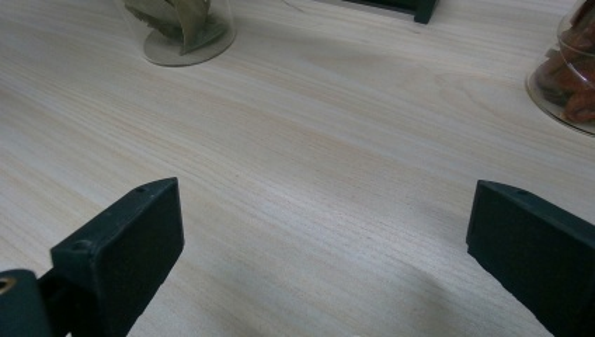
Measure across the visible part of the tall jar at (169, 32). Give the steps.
Physical size ~ 6.2 cm
Opposite edges: (134, 32), (235, 32)
Size in pixels = 235 - 134 = 101 px
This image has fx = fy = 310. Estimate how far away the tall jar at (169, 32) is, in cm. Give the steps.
Depth = focal length * physical size / size in pixels = 310 * 6.2 / 101 = 19.0 cm
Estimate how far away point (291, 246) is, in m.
0.117
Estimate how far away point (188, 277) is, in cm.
11.2
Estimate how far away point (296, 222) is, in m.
0.123
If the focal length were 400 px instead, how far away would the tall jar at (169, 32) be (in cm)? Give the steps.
Depth = focal length * physical size / size in pixels = 400 * 6.2 / 101 = 24.6 cm
